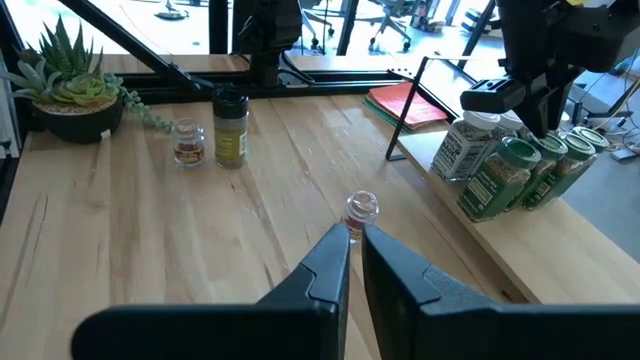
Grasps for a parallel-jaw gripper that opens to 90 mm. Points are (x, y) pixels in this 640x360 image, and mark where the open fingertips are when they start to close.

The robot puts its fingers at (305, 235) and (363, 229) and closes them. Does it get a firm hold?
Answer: No

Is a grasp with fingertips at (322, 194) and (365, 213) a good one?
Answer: No

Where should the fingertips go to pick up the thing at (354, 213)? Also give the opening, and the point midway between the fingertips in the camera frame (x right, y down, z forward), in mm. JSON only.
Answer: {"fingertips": [[336, 207], [381, 226]], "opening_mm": 60, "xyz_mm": [41, 44, 406]}

